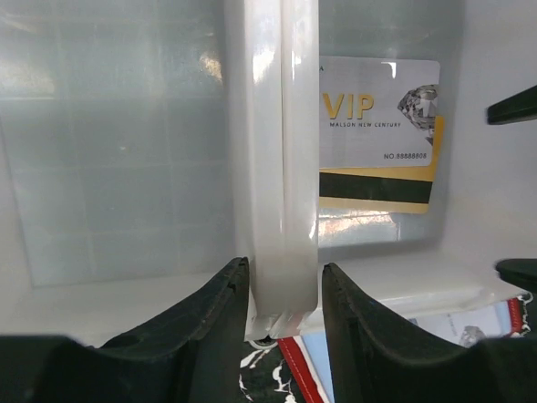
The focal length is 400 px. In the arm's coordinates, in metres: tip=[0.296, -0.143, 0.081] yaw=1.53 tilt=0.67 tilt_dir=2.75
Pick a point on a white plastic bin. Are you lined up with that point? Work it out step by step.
White plastic bin: at (116, 118)
Spot straight below the gripper: (283, 269)
Error right in the picture: about -0.063 m
Error up in the picture: about 0.056 m
Picture right, in the arm's axes = (cos(yaw), sin(yaw)) = (cos(1.53), sin(1.53)) = (0.041, 0.999)
Picture up, in the arm's axes = (-sin(yaw), cos(yaw)) = (-0.999, 0.041)
Move = error right * picture right + error up * picture up = -0.063 * (0.041, 0.999) + 0.056 * (-0.999, 0.041) = (-0.059, -0.061) m
New position = tip + move = (0.296, -0.143) + (-0.059, -0.061) = (0.237, -0.204) m
Distance to move = sqrt((-0.059)^2 + (-0.061)^2) = 0.085 m
Lined up (within 0.02 m)? 0.085 >= 0.02, so no
